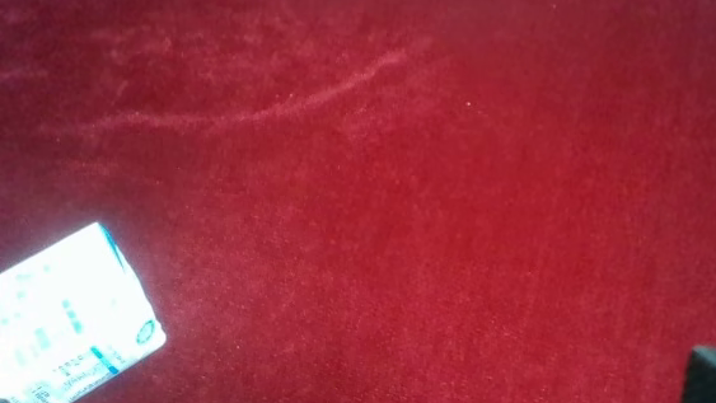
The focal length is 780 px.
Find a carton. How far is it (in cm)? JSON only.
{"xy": [65, 326], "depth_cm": 37.3}
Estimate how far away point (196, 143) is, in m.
0.48
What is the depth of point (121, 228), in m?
0.45
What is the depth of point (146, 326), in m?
0.38
